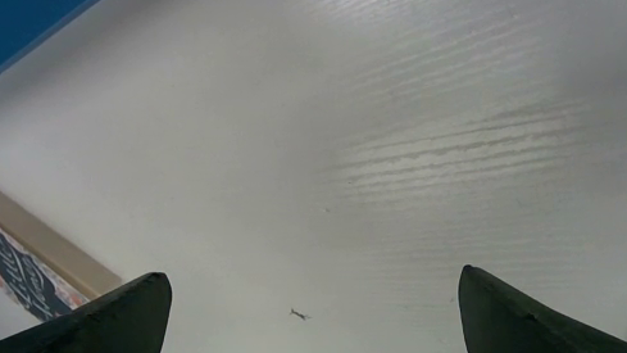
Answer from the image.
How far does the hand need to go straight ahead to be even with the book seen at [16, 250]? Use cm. roughly 17.9 cm
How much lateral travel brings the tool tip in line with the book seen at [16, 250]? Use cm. 26.9 cm left
